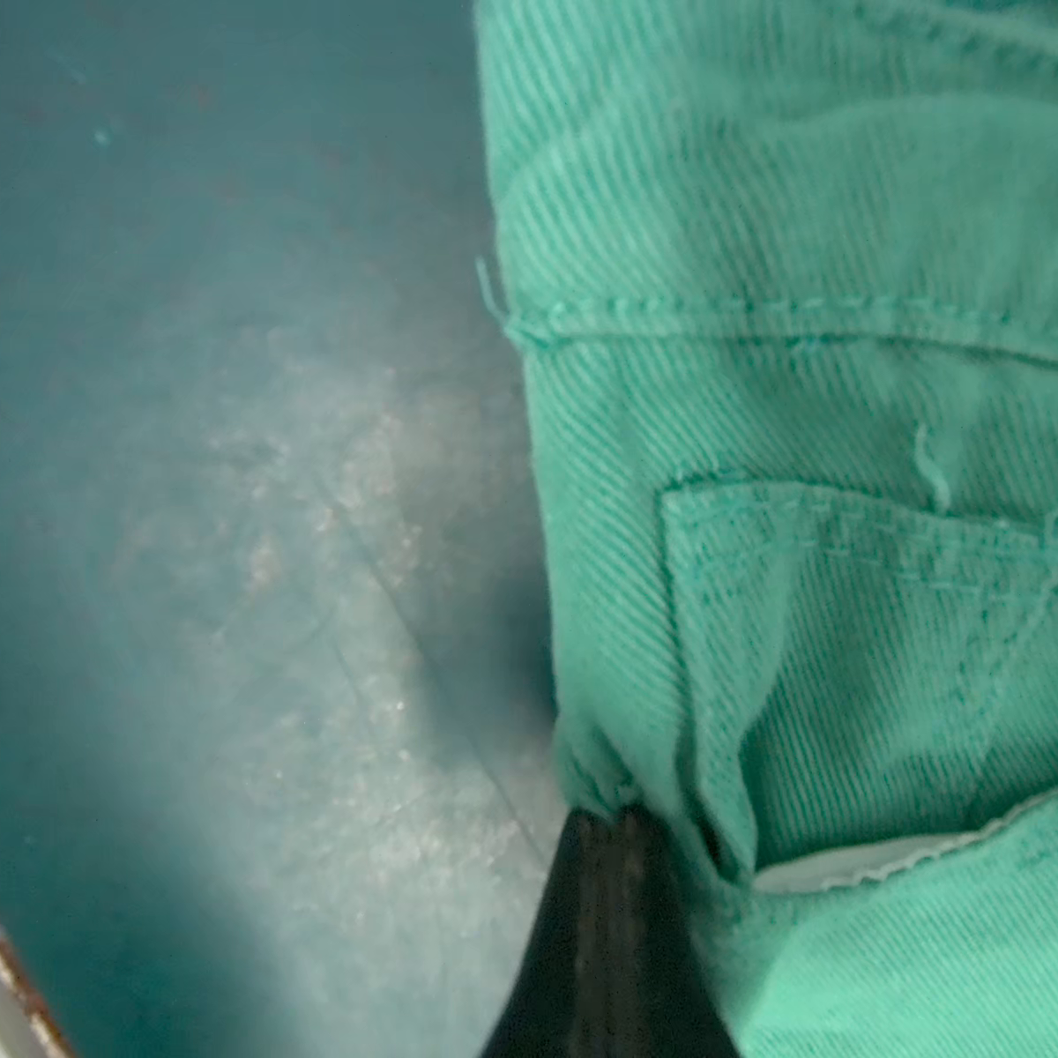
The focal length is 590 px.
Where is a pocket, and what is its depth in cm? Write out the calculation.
Pixel: (860, 611)
Edge pixels: (862, 495), (890, 838)
Size in pixels = √((890 − 862)² + (838 − 495)²) = 344 px
True size ≈ 4.8 cm
Depth = focal length × true size ÷ size in pixels = 590 × 4.8 ÷ 344 = 8.2 cm
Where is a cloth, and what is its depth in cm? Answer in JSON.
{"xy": [988, 321], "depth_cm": 7.4}
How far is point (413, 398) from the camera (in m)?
0.08
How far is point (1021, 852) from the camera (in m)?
0.09
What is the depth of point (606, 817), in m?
0.09
